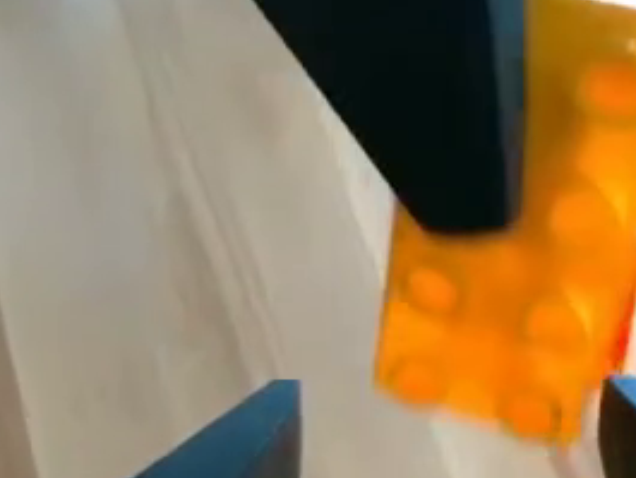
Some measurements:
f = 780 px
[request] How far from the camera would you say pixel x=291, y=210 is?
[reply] Roughly 31.2 cm from the viewpoint.
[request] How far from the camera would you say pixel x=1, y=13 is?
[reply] Roughly 31.0 cm from the viewpoint.
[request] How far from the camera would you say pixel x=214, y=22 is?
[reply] Roughly 33.9 cm from the viewpoint.
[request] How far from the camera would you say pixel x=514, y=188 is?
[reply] Roughly 8.8 cm from the viewpoint.
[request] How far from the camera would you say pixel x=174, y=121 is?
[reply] Roughly 31.3 cm from the viewpoint.
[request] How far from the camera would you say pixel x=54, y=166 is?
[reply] Roughly 29.0 cm from the viewpoint.
